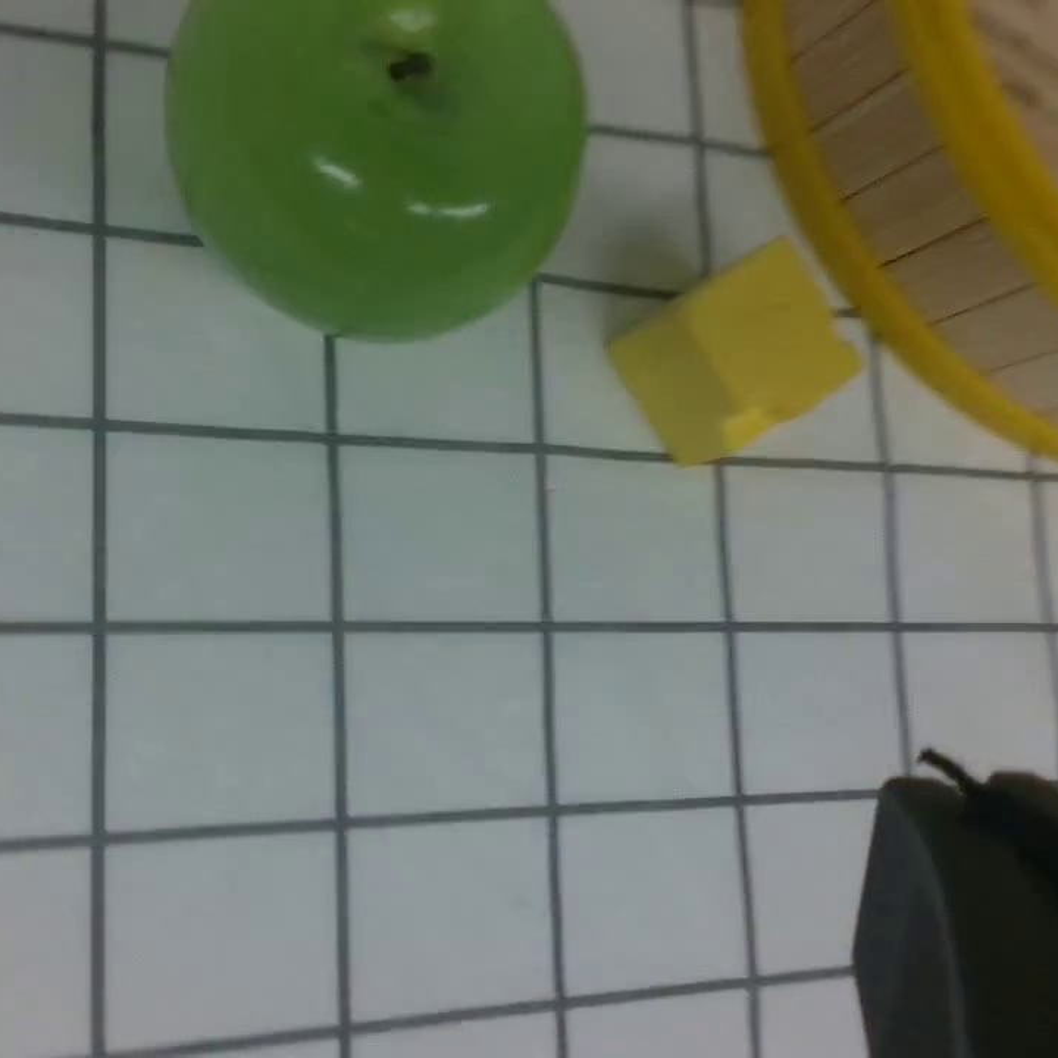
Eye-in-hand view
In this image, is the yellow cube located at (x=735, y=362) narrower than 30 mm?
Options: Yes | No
No

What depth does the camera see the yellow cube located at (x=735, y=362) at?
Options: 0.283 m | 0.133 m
0.283 m

